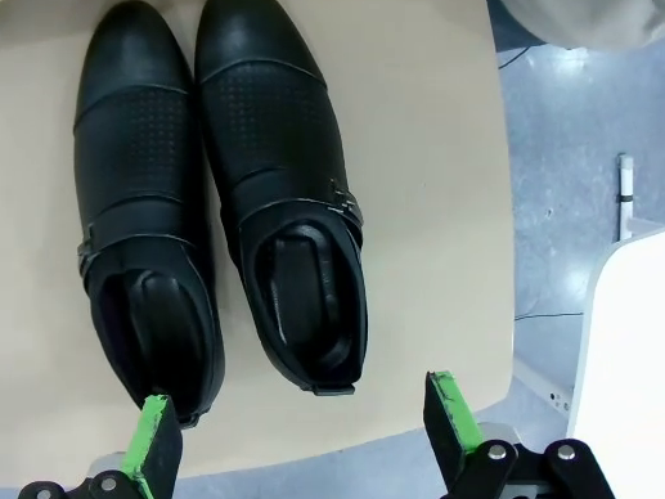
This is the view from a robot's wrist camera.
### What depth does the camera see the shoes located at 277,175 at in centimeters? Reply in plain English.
Roughly 24.4 cm.

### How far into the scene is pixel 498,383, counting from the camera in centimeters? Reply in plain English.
The camera is 41.7 cm from pixel 498,383.

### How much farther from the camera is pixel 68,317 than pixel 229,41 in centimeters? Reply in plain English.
Estimated 5.2 cm.

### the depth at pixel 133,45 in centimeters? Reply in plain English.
Roughly 24.8 cm from the viewpoint.

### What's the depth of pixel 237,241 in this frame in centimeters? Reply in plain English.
Pixel 237,241 sits about 25.0 cm away.

